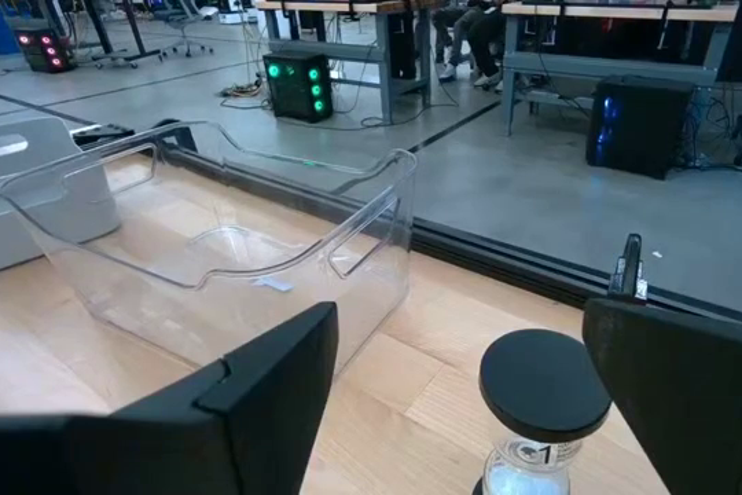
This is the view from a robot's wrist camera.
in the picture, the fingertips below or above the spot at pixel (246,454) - above
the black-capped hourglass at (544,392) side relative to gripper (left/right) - right
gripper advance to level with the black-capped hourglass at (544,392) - 28 millimeters
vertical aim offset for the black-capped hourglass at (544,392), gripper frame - down 44 millimeters
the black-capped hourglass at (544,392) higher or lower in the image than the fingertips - lower
